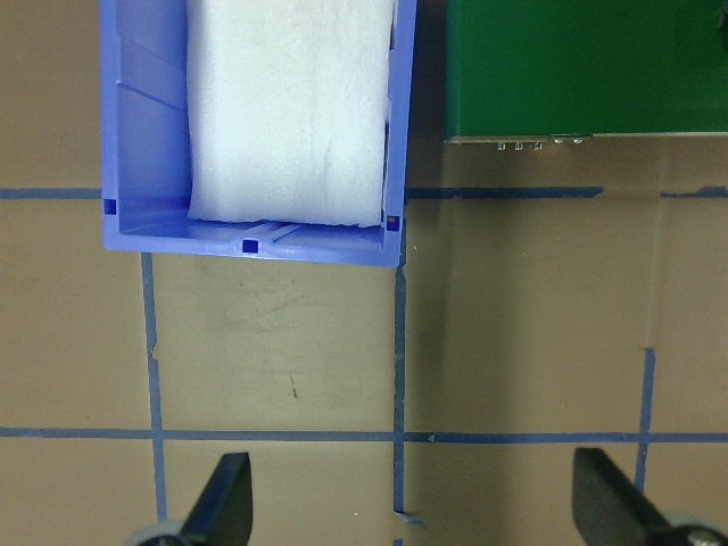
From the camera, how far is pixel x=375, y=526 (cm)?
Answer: Roughly 53.8 cm from the viewpoint.
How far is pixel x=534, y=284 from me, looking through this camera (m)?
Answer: About 0.496 m.
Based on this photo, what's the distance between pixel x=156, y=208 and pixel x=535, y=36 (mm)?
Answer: Around 315 mm, point to point.
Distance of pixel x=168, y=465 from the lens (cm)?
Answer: 53.2 cm.
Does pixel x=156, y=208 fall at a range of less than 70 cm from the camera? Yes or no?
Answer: yes
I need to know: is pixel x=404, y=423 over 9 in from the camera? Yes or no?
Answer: yes
